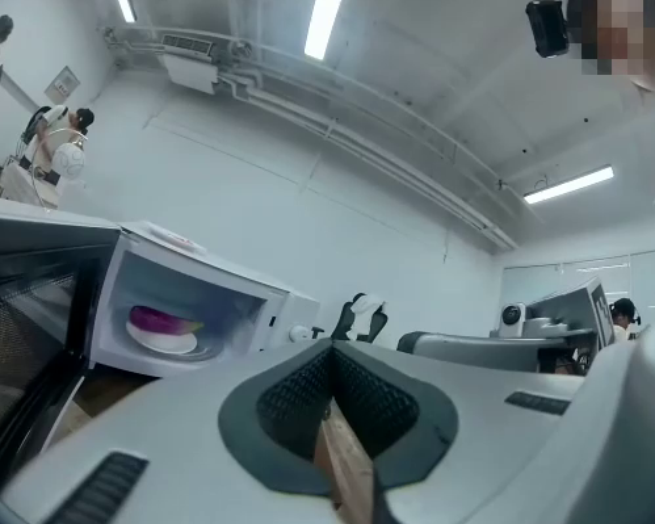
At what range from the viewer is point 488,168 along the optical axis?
194.7 centimetres

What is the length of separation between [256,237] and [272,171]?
899mm

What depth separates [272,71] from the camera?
6.132 ft

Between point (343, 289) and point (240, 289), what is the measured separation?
2222mm

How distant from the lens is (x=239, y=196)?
7.499ft

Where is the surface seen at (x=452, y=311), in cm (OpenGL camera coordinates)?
(206.7, -87.9, -296.8)

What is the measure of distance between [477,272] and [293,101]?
416.6 cm

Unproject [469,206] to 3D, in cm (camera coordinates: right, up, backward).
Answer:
(218.9, 81.1, -256.7)

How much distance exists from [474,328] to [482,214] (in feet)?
6.792

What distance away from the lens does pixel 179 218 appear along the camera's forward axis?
209.5cm

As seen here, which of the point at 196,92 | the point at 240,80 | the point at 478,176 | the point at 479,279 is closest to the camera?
the point at 240,80

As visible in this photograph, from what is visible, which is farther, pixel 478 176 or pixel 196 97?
pixel 478 176

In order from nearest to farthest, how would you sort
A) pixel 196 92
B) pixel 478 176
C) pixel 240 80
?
pixel 240 80, pixel 196 92, pixel 478 176

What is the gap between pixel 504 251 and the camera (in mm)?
3214

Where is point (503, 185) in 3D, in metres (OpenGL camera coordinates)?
(2.305, 0.943, -1.933)

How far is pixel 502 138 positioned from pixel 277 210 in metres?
3.391

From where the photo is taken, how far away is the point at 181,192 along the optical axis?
2.107 meters

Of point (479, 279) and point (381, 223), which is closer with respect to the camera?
point (381, 223)

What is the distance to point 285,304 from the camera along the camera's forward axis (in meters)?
0.428

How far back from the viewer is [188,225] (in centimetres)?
212.2

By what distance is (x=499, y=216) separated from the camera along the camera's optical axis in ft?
9.739

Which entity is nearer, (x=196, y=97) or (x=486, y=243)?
(x=196, y=97)

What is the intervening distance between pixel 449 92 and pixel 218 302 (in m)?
3.145
